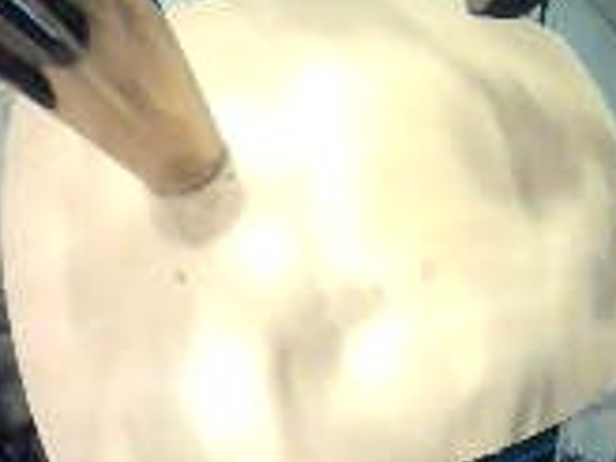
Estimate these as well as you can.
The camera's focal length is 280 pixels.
### Is it the surface at (20,415) or the surface at (159,294) that's closer to the camera?
The surface at (159,294)

### Estimate the camera's range to the surface at (65,411). Report lengths in centimetres.
22.9 centimeters

### Estimate the camera's range to the surface at (467,227). Report lengths in centimetres.
32.5 centimeters

### Let me check the distance from the surface at (20,415) to the surface at (467,227). Report lengths in centimetres.
195.9 centimeters

### Does the surface at (107,313) fall at a range of less than 20 centimeters from the camera?
No

### If I'm looking through this camera, how far away is the surface at (215,324)? Report lengths in centimetres.
27.6 centimeters

### Tell me the distance from the camera to the surface at (505,388). Report lengths in centimetres.
27.8 centimeters

### The surface at (215,324) and the surface at (505,388): distance? Report lengths in centimetres.
36.0 centimeters

